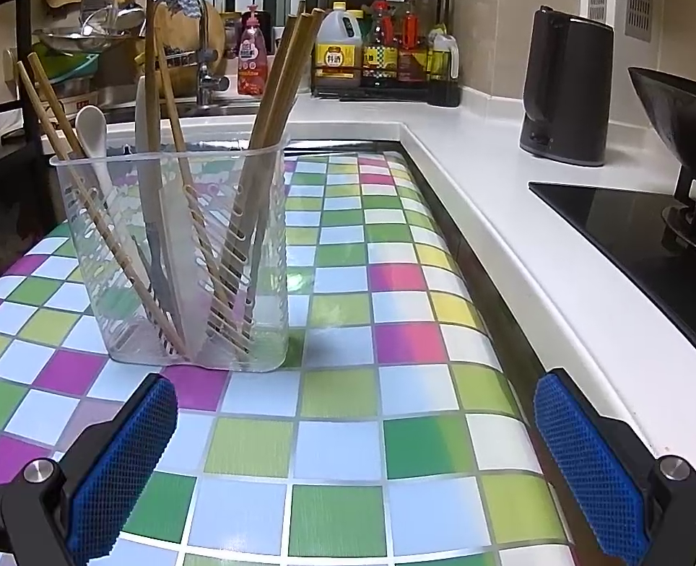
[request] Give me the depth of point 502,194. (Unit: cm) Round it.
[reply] 47 cm.
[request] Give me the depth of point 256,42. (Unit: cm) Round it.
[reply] 117 cm.
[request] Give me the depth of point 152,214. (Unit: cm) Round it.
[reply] 24 cm.
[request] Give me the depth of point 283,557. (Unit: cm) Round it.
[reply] 18 cm.
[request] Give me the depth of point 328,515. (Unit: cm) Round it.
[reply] 20 cm.
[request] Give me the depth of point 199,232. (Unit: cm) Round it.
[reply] 25 cm.
